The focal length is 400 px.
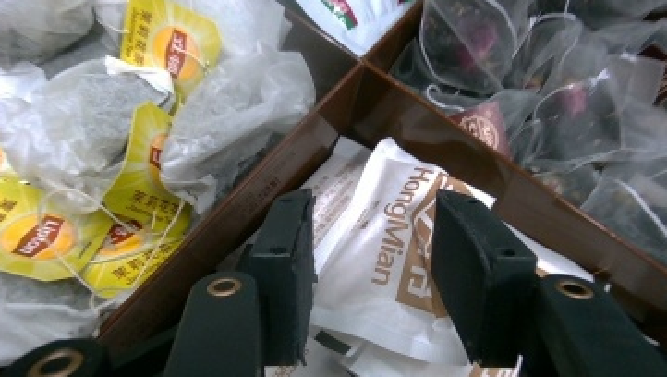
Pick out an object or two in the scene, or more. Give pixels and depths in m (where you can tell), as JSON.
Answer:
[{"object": "white HongMian sachet", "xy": [405, 207]}, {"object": "brown divider", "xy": [313, 145], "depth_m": 0.131}]

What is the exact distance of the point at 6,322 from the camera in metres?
0.078

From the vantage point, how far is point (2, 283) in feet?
0.296

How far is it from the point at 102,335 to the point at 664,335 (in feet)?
0.520

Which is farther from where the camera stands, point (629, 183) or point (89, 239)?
point (629, 183)

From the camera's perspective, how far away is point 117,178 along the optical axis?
0.099m

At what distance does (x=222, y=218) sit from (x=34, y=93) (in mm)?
54

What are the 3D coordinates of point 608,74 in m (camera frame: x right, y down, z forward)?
(0.089, -0.037, 0.129)

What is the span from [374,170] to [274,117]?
0.031 meters

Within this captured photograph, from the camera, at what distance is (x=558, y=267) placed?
12.4 centimetres

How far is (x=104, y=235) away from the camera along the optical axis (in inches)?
4.22

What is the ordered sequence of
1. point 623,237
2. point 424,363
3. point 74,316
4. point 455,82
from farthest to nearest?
point 455,82
point 623,237
point 424,363
point 74,316

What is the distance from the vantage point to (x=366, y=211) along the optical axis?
102 millimetres

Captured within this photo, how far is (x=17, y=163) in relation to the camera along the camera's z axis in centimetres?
9.4

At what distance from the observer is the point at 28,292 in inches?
3.57

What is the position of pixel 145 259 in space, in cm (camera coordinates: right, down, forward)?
(-5.1, 1.9, 10.6)

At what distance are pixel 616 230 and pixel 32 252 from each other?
0.540 ft

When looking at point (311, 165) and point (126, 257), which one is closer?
point (126, 257)
